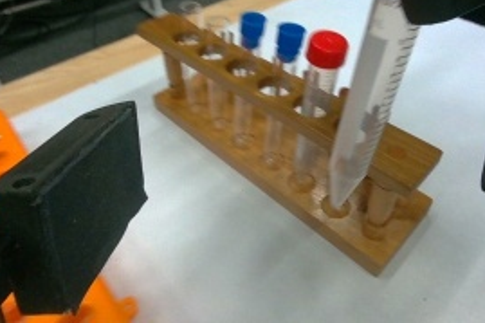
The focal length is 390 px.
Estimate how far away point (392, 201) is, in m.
0.219
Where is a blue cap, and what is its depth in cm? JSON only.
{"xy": [291, 29], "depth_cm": 22.3}
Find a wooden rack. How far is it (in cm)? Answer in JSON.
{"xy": [366, 228], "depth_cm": 24.0}
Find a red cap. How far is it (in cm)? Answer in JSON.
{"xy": [327, 47], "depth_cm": 19.7}
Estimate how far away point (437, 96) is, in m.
0.379
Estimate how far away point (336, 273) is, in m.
0.241
